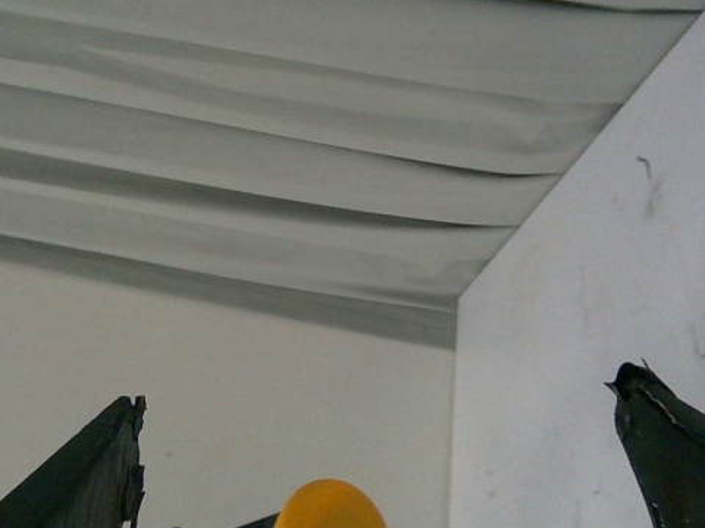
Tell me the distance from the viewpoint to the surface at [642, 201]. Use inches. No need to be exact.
Approximately 21 inches.
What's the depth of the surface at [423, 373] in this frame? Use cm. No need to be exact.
Approximately 94 centimetres.
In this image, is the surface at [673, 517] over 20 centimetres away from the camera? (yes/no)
No.
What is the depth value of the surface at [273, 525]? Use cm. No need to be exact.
Approximately 18 centimetres.
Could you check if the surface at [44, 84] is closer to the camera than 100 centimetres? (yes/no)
Yes.
